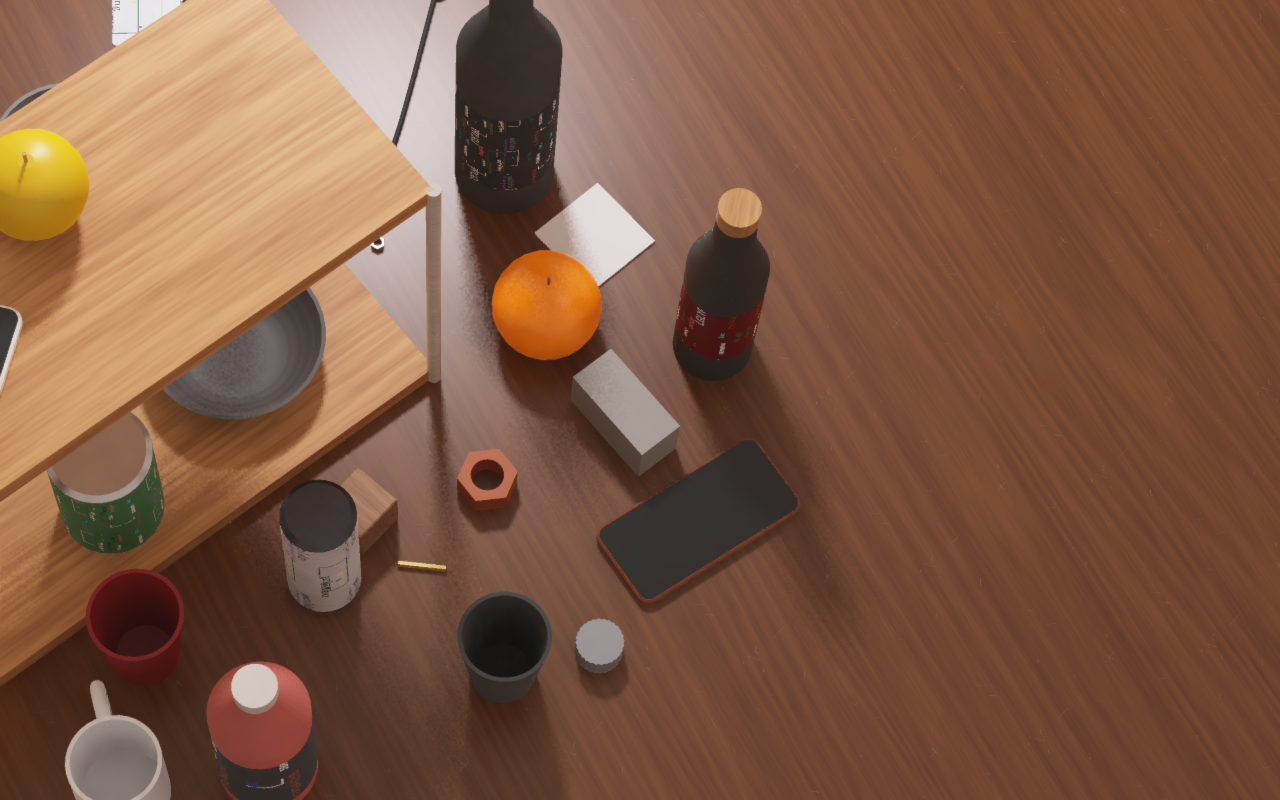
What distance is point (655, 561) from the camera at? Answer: 2.25 meters
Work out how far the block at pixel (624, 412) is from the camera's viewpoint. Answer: 2.26 meters
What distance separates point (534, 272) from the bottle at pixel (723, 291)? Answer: 0.16 meters
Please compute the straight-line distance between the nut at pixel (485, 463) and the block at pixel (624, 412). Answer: 0.11 meters
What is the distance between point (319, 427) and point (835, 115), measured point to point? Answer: 0.48 meters
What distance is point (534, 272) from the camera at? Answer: 2.27 meters
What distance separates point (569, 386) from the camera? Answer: 2.31 meters
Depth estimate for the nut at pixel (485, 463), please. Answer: 2.27 meters
